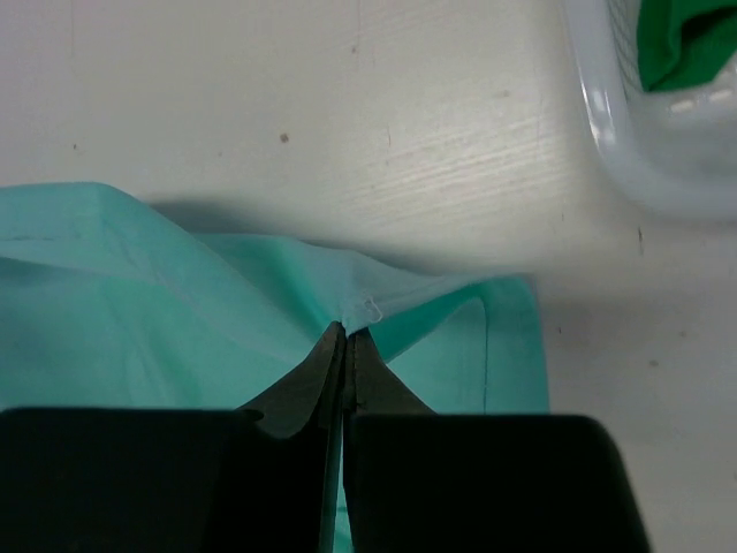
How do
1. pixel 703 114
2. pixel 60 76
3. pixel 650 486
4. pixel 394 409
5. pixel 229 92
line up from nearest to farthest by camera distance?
1. pixel 394 409
2. pixel 703 114
3. pixel 650 486
4. pixel 229 92
5. pixel 60 76

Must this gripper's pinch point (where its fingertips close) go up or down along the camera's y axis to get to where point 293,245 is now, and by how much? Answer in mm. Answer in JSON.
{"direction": "up", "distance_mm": 42}

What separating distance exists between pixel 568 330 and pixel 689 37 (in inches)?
6.08

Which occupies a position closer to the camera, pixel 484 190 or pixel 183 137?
pixel 484 190

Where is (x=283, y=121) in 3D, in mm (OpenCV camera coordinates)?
(-58, -111, 307)

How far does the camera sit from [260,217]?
326 mm

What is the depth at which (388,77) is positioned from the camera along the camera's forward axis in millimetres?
276

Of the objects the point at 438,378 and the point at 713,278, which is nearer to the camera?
the point at 713,278

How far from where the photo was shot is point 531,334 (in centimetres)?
27.0

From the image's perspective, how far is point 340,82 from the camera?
288mm

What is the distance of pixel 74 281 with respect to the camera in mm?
377

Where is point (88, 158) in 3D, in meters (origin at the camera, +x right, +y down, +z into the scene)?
(-0.239, -0.106, 0.379)

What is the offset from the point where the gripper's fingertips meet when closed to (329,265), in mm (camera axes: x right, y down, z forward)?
(-19, -28, 141)

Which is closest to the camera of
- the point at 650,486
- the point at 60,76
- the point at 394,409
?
the point at 394,409

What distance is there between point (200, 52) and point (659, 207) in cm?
31.1

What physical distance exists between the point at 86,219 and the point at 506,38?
281 millimetres

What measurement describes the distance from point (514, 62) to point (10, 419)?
276 mm

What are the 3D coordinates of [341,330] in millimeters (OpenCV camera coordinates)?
(-8, 14, 136)

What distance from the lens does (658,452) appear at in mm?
256

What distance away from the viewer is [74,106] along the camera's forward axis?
0.375 metres

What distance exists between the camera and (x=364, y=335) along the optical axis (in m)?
0.129

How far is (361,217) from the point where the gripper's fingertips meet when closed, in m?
0.160

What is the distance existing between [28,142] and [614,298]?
0.490 meters

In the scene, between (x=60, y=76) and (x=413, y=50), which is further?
(x=60, y=76)

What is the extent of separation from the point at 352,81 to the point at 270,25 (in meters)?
0.072

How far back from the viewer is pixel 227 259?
0.305 metres

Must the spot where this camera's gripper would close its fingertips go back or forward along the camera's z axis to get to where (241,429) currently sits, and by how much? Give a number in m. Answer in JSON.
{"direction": "back", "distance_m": 0.113}
